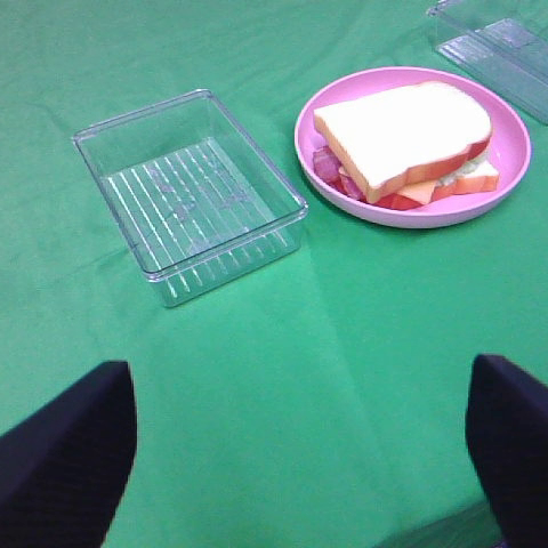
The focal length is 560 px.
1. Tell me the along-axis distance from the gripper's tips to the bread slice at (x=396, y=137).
~39 centimeters
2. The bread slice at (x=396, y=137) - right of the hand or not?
yes
